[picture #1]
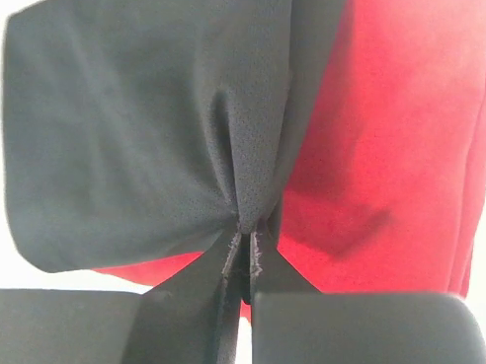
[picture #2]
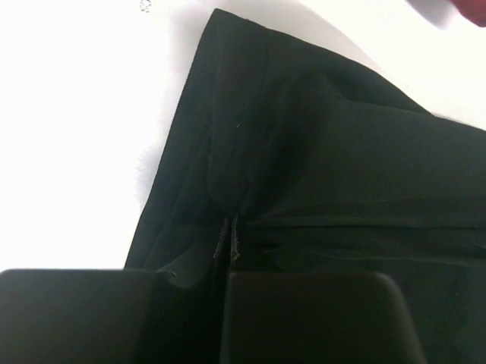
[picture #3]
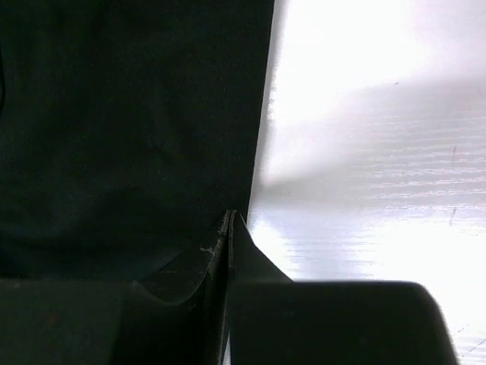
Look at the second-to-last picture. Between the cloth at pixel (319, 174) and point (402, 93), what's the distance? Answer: Roughly 2.1 inches.
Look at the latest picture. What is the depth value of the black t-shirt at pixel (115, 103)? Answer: Roughly 6.4 inches.
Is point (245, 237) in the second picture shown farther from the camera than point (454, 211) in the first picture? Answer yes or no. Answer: No.
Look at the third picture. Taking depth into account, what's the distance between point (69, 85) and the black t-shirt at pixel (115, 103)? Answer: Roughly 0.9 inches.
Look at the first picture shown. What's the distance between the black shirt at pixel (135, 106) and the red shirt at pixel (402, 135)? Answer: Roughly 5.3 inches.
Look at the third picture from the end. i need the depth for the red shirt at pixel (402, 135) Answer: Roughly 7.1 inches.
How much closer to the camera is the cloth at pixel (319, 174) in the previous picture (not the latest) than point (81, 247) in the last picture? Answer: 1.8 inches.
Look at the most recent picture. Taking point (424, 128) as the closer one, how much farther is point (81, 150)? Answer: Roughly 0.9 inches.
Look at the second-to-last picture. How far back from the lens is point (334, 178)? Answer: Roughly 5.4 inches.
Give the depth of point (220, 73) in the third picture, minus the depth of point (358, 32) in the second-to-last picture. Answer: 1.1 inches.
